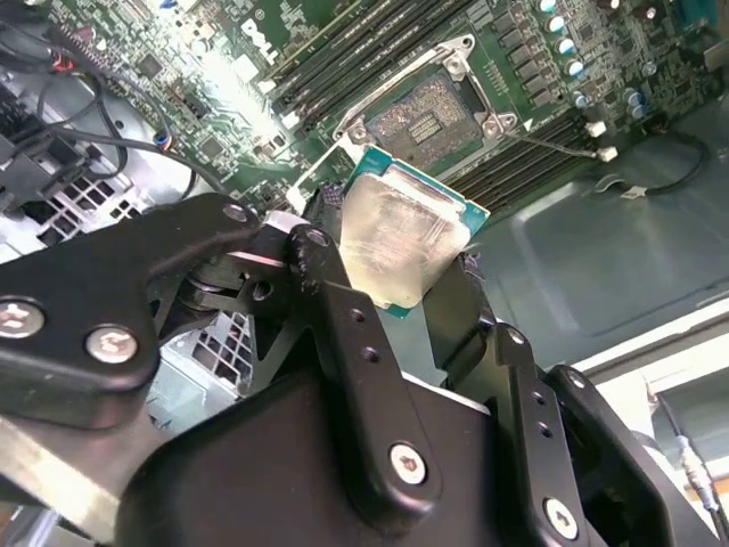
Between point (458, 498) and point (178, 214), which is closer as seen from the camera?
point (458, 498)

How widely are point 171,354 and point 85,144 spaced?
6.39 inches

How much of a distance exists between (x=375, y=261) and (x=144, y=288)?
88mm

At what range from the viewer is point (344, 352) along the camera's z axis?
7.6cm

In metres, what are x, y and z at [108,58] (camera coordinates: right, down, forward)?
(-0.153, -0.128, 0.269)

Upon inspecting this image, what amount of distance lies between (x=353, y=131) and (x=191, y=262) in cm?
21.8

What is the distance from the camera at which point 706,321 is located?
18.8cm

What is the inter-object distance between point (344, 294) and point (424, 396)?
0.082 ft

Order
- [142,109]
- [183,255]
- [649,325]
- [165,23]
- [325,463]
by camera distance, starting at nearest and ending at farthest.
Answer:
[325,463]
[183,255]
[649,325]
[165,23]
[142,109]

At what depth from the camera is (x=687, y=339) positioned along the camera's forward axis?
0.192 m

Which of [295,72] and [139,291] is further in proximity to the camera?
[295,72]

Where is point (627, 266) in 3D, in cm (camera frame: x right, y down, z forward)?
(14.1, -0.3, 23.9)

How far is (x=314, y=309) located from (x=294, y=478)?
35 millimetres

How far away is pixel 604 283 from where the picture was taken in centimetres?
24.1

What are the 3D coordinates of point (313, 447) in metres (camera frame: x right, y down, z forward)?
(-0.007, 0.025, 0.065)

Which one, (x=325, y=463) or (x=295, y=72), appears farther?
(x=295, y=72)

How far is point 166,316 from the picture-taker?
0.301 ft

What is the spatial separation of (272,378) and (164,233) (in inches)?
1.44

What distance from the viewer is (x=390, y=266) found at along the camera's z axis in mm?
151

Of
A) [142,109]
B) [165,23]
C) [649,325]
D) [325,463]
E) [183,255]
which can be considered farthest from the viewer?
[142,109]

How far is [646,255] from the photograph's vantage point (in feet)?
0.774

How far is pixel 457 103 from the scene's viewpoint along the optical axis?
278 mm

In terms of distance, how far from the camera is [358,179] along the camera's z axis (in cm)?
13.5
